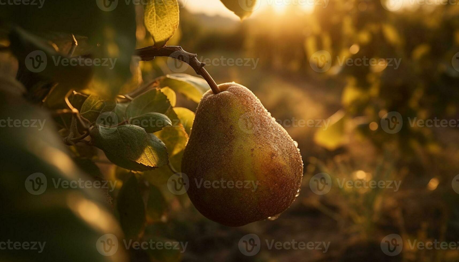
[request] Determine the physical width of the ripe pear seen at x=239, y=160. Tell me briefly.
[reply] Something like 0.072 m.
